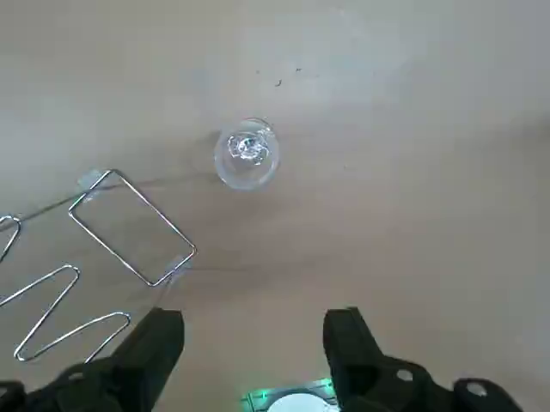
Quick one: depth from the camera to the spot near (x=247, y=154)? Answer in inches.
21.4 in.
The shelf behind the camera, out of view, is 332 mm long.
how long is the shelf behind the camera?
The shelf is 332 mm long.
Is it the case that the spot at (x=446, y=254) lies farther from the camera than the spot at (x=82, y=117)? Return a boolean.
True
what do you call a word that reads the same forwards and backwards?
It's called a palindrome.
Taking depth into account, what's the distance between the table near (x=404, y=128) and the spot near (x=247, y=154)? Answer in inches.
10.2 in.
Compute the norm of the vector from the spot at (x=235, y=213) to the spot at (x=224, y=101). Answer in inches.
7.2 in.
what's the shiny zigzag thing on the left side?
It's a bent metal wire frame, possibly a rack or holder.
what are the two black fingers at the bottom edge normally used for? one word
Gripping
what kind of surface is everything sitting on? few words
a plain beige-grey surface
